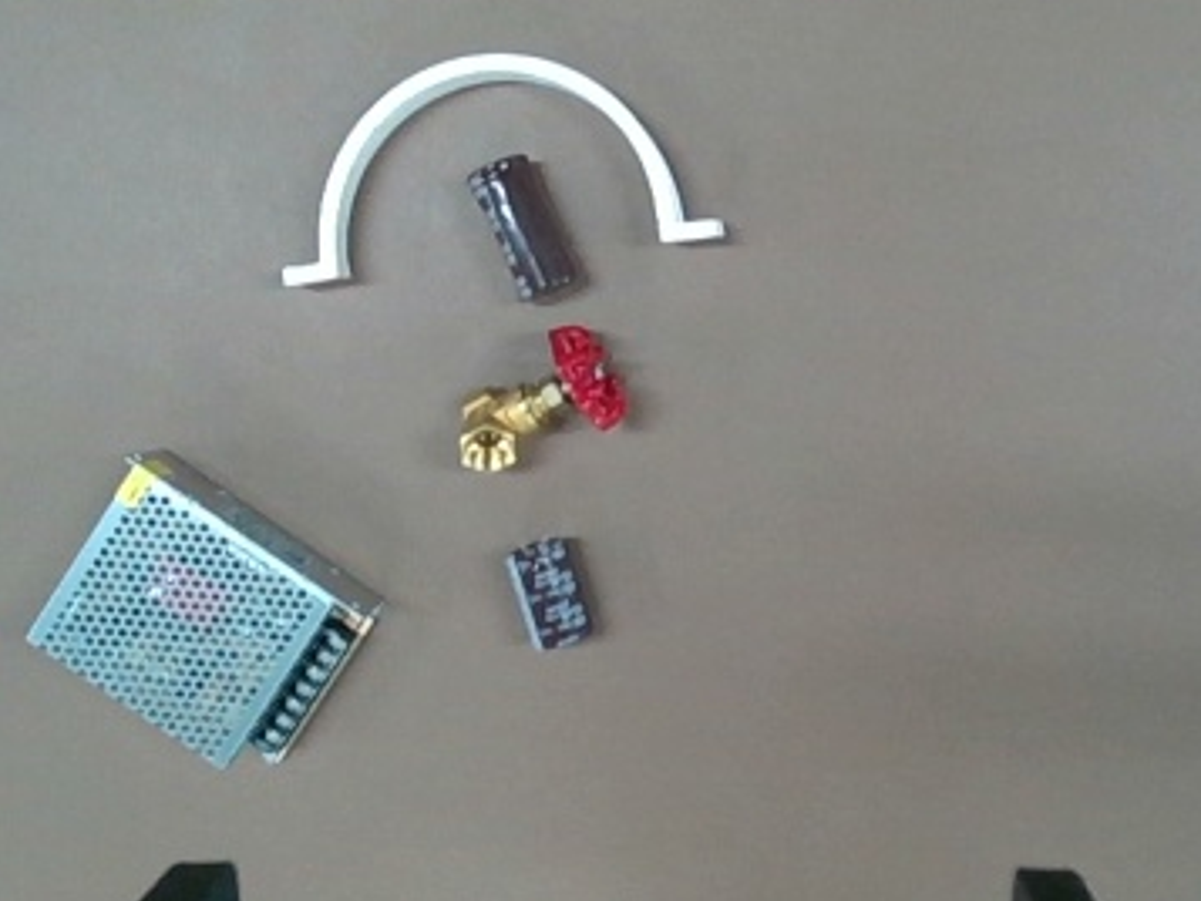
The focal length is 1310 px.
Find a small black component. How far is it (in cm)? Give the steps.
Location: (513, 200)
Edges: (498, 163), (557, 292)
Span in pixels = √((557 − 498)² + (292 − 163)²) = 142 px
True span ≈ 6.2 cm
Distance = focal length × true span / span in pixels = 1310 × 6.2 / 142 = 57.2 cm
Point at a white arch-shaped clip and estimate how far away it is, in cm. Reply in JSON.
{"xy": [469, 72], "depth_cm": 58.0}
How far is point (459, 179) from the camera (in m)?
0.60
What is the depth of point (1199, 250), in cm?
60.1
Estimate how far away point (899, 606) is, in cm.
62.0
